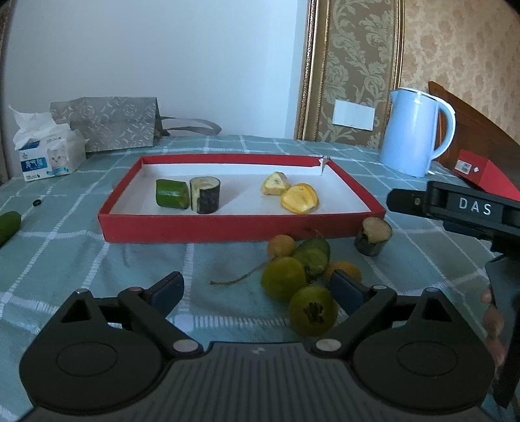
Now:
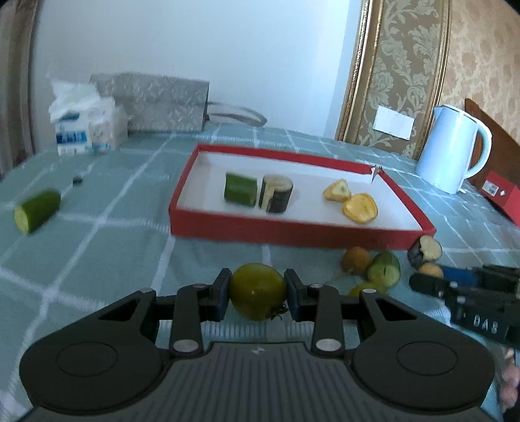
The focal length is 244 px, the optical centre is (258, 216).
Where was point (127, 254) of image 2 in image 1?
[68, 261]
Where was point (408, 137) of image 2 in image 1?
[371, 128]
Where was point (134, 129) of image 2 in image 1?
[92, 151]
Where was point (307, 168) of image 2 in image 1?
[250, 168]
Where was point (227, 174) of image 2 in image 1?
[158, 181]
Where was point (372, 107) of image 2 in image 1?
[329, 102]
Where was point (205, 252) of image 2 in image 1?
[132, 254]
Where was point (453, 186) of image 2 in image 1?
[420, 169]
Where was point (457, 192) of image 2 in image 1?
[426, 174]
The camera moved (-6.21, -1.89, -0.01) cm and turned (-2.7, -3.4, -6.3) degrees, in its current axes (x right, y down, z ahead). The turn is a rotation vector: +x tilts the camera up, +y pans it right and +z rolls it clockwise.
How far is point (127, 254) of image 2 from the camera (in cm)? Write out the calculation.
In image 1: (68, 261)
Lens distortion: too large to triangulate
Estimated depth ≈ 19.8 cm
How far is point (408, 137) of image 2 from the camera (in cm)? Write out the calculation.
In image 1: (371, 128)
Lens distortion: too large to triangulate
Estimated depth ≈ 77.2 cm
